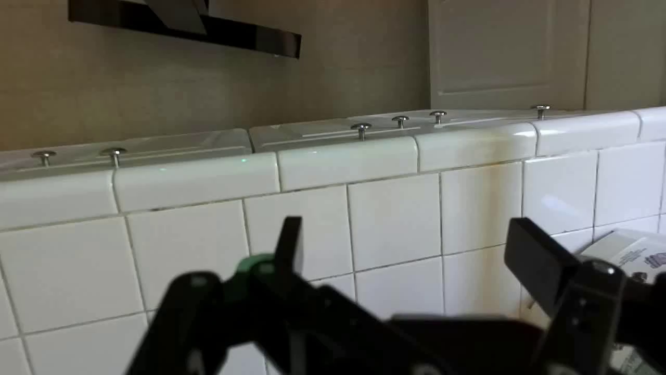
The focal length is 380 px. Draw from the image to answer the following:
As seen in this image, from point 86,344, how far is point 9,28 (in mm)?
960

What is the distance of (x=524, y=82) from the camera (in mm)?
791

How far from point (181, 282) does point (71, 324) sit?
361mm

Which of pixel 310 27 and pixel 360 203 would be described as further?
pixel 310 27

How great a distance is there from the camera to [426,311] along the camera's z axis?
47.4cm

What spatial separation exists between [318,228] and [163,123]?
819 mm

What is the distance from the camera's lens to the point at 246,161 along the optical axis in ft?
1.266

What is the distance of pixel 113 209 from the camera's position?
0.363 m

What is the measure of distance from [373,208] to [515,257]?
0.911ft

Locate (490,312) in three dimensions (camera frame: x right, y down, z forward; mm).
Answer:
(204, 161, 499)

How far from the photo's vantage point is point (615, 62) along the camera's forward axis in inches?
24.41

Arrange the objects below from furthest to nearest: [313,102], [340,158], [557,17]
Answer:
[313,102], [557,17], [340,158]

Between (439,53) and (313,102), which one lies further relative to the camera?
(313,102)

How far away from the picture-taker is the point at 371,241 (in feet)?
1.434

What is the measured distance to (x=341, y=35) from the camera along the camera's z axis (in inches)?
44.23

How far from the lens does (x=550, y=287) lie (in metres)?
0.130

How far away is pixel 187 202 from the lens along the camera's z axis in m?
0.378

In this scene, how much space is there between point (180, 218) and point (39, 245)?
12.5cm

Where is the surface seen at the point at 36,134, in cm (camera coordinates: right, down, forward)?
(-77.8, -14.4, 99.5)

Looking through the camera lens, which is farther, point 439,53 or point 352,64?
point 352,64

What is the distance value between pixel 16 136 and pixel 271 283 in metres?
1.200

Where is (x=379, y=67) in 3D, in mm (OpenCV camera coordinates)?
(136, -371, 1167)

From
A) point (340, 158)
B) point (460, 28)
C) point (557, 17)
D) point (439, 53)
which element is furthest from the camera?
point (439, 53)
